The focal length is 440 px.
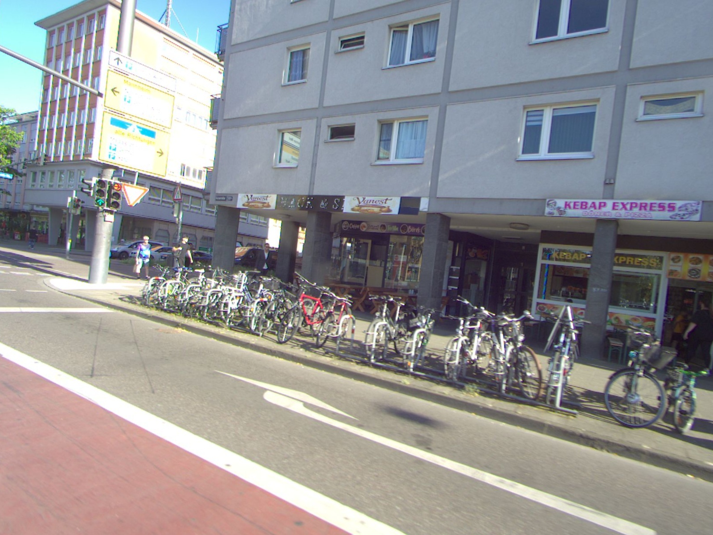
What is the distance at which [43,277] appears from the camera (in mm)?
14898

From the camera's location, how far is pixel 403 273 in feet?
52.5

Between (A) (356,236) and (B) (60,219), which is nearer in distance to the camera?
(A) (356,236)

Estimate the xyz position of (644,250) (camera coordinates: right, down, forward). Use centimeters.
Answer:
(757, -43, 1121)

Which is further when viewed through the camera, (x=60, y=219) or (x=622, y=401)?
(x=60, y=219)

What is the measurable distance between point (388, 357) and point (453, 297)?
7696 mm

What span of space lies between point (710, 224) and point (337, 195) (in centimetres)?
964

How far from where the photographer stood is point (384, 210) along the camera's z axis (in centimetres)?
1300

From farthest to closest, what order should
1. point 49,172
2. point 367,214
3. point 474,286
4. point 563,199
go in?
1. point 49,172
2. point 474,286
3. point 367,214
4. point 563,199

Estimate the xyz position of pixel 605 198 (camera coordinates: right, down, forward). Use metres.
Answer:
(5.62, -1.50, 9.70)

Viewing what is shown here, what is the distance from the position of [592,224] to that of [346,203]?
693 cm

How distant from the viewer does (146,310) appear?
10116mm

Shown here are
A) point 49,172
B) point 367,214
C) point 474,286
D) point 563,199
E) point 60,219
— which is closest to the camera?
point 563,199

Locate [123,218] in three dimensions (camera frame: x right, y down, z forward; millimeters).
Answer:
(-25989, -5214, 50595)

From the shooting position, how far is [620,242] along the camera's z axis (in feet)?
38.1

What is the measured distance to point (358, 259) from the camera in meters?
17.0

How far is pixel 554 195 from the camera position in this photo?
10.3 metres

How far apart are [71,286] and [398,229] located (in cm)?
1017

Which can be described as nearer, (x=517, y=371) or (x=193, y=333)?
(x=517, y=371)

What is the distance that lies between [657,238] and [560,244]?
2373 millimetres

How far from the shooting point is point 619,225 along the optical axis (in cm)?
981

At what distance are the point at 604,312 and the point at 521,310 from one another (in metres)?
11.3

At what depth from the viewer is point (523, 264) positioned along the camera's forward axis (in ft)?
54.6
